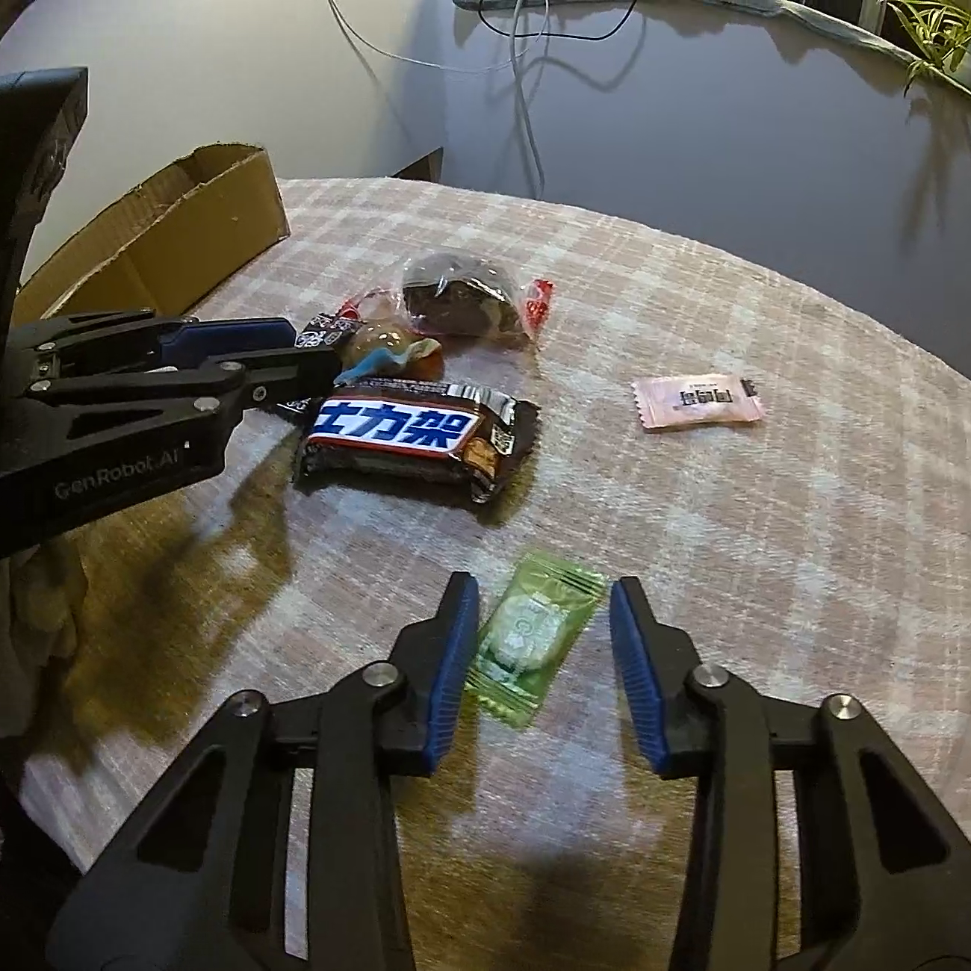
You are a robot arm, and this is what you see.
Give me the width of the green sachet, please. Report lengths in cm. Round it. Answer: 2 cm
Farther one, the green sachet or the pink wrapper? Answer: the pink wrapper
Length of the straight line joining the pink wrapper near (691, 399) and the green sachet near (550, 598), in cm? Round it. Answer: 9 cm
